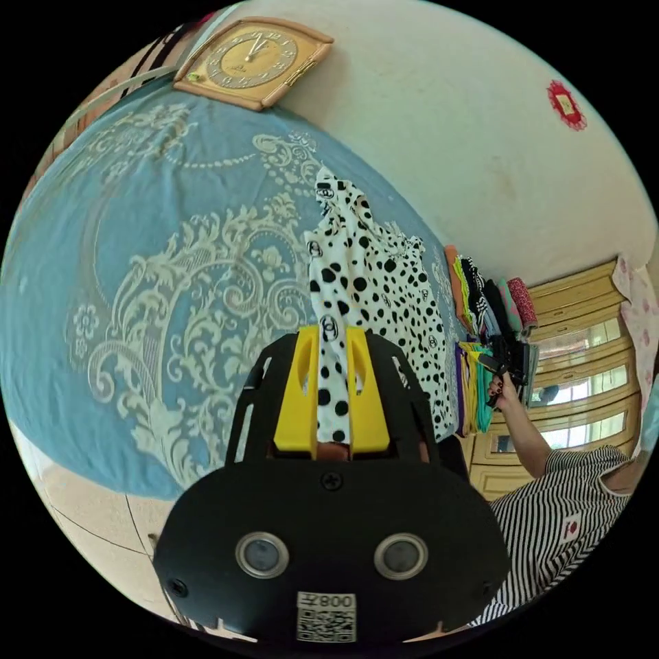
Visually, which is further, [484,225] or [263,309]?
[484,225]

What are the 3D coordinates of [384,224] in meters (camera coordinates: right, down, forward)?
(0.162, -0.344, 0.532)

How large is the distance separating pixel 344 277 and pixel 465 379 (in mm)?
697

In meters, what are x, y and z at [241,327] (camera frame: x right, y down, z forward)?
(-0.115, -0.009, 0.226)

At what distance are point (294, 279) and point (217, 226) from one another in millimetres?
144

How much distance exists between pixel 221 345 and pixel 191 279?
0.300 ft

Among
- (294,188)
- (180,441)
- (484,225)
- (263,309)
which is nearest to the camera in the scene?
(180,441)

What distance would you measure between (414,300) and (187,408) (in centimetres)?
58.5

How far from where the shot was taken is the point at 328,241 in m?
0.337

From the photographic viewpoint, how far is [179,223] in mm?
187

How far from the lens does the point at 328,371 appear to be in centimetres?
28.3

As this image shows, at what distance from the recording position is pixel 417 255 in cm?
57.4

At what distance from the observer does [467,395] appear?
652mm

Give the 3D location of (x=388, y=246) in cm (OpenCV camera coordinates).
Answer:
(15.8, -24.7, 49.7)

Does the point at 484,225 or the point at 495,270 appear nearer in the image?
the point at 484,225

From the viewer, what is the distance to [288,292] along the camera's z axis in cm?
28.3

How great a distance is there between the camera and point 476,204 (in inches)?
26.76

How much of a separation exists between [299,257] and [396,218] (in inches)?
19.67

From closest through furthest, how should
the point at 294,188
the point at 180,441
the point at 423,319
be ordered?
the point at 180,441
the point at 294,188
the point at 423,319

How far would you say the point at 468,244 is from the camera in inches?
37.14

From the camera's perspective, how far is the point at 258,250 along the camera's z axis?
0.261 m

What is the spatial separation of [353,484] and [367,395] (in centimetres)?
3.8

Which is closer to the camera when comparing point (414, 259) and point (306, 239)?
point (306, 239)
